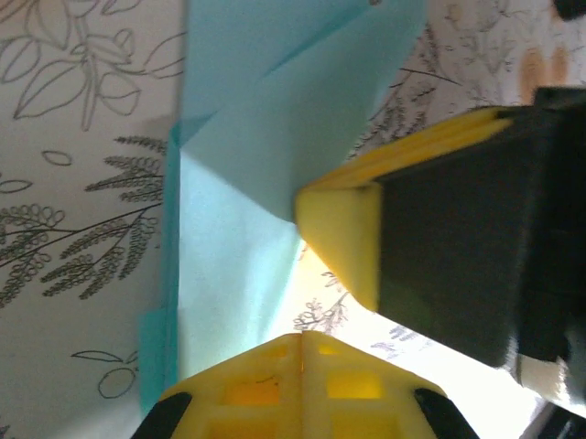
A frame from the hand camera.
Operator: Of pixel column 357, row 307 and pixel column 82, row 165, which one is farther from the camera?
Robot: pixel column 357, row 307
Operator: Of the two, pixel column 150, row 281 and pixel column 225, row 365, which is closest to the camera?
Robot: pixel column 225, row 365
Operator: Find the depth of pixel column 384, row 246.
Robot: 85 millimetres
